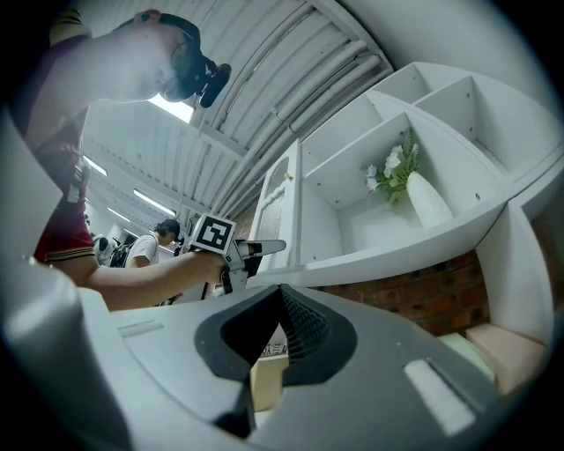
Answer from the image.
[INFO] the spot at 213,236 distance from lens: 216mm
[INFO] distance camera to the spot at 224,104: 1165mm
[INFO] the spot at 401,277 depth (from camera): 320mm
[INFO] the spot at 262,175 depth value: 1598mm
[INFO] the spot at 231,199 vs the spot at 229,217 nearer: the spot at 231,199
